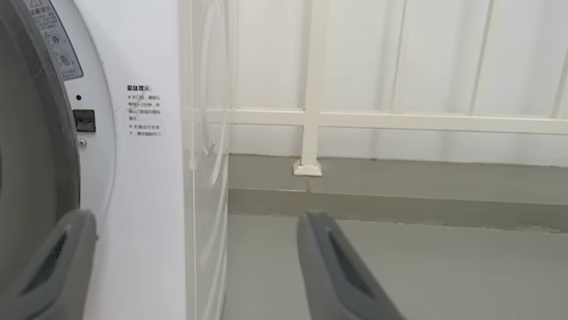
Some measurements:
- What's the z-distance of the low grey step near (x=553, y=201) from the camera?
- The estimated depth of the low grey step near (x=553, y=201) from the camera is 4.4 ft.
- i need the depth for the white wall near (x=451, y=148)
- From the viewpoint of this photo, the white wall near (x=451, y=148) is 5.1 ft away.
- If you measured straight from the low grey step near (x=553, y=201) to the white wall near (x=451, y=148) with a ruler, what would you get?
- Straight-line distance, the low grey step near (x=553, y=201) to the white wall near (x=451, y=148): 1.0 ft.
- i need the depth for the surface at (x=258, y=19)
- The surface at (x=258, y=19) appears at a camera distance of 4.6 ft.
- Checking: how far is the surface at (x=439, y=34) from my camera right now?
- The surface at (x=439, y=34) appears at a camera distance of 4.7 ft.
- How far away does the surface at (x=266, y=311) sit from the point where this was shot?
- The distance from the camera to the surface at (x=266, y=311) is 3.1 ft.
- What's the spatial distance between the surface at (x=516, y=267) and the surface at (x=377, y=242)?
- The surface at (x=516, y=267) and the surface at (x=377, y=242) are 0.9 ft apart.
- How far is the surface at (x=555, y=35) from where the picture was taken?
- The surface at (x=555, y=35) lies at roughly 4.7 ft from the camera.
